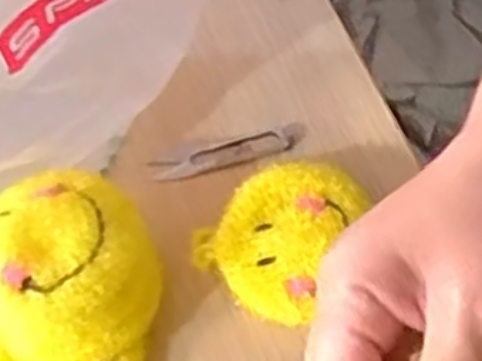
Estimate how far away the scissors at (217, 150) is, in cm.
70.5
